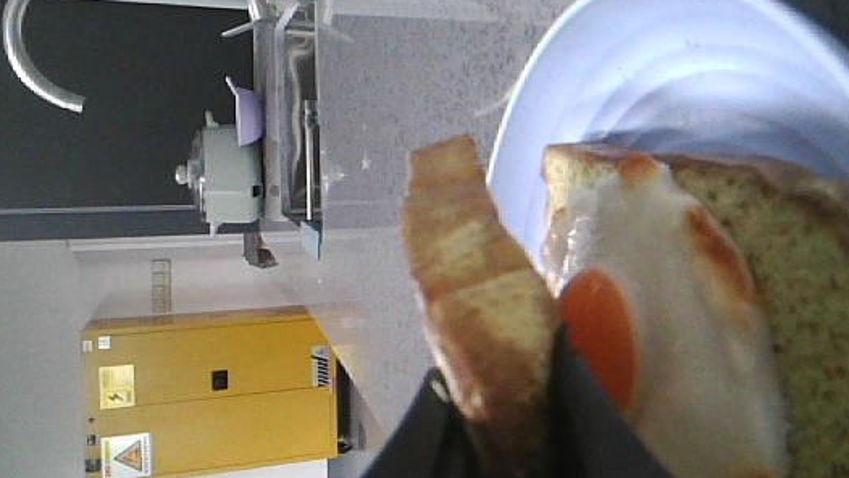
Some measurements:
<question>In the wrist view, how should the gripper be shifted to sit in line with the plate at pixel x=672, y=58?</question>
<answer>Right by 0.04 m / up by 0.03 m.</answer>
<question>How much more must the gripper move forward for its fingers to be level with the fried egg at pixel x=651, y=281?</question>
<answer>0.07 m.</answer>
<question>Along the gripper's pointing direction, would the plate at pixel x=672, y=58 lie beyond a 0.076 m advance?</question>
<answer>Yes.</answer>
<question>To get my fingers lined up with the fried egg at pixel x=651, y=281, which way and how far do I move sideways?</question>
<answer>Right by 0.03 m.</answer>
